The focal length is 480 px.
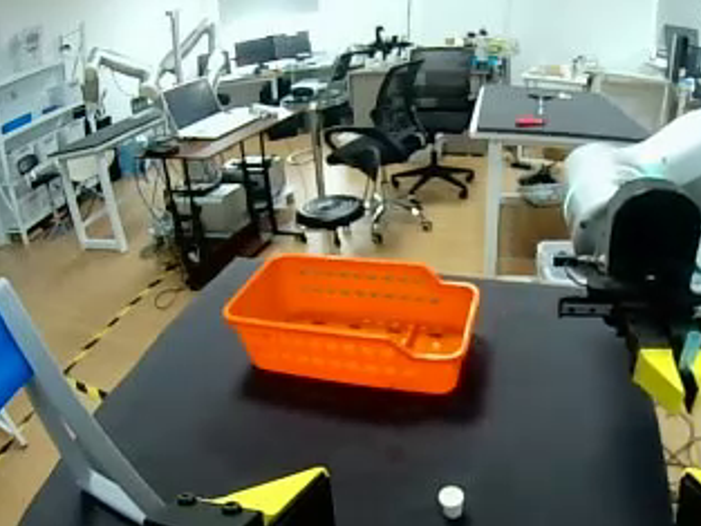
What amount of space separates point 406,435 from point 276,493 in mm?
408

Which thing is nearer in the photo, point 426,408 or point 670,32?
point 426,408

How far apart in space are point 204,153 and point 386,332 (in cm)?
152.6

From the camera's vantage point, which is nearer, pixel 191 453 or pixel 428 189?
pixel 191 453

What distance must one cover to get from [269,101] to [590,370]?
526.2 centimetres

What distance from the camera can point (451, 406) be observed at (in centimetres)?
49.9

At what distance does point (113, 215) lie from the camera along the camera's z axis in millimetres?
2901

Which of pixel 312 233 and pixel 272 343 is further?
pixel 312 233

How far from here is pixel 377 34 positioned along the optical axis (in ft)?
13.746

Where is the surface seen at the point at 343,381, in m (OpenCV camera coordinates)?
(-0.011, 0.138, 0.554)

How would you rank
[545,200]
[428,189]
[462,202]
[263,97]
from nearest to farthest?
[545,200]
[462,202]
[428,189]
[263,97]

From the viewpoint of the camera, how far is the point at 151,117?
10.212ft

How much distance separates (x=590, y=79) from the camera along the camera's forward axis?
10.580 ft

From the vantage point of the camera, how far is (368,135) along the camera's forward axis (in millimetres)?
2332

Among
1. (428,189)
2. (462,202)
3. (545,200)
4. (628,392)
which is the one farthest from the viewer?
(428,189)

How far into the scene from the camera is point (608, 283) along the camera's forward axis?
0.295m

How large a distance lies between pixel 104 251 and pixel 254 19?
383.4 cm

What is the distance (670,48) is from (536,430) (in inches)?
193.29

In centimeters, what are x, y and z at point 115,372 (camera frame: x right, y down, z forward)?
(-108.5, 43.8, 190.7)

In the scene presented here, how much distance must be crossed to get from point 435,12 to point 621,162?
4.903 metres

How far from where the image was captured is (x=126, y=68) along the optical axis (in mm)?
2377

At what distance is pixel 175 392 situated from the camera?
0.578m

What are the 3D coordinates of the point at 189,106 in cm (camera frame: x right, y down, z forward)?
(-84.7, -76.5, 220.1)
